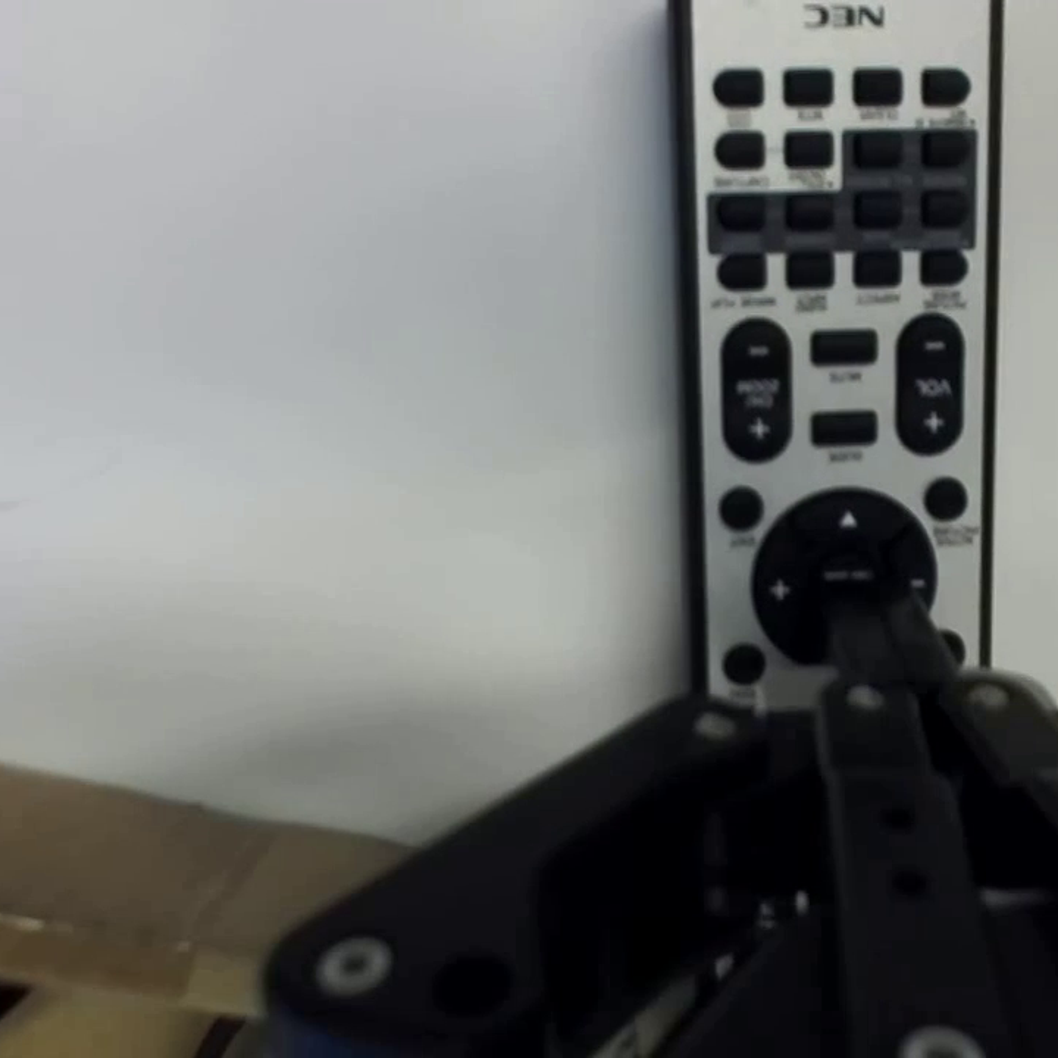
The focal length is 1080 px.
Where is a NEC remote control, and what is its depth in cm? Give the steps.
Pixel: (836, 93)
Endpoints: (684, 354), (994, 354)
Size in pixels = 994 − 684 = 310 px
Physical size ≈ 5.0 cm
Depth = focal length × physical size / size in pixels = 1080 × 5.0 / 310 = 17.4 cm
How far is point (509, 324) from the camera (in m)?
0.174
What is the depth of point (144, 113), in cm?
16.2
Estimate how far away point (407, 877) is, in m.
0.095
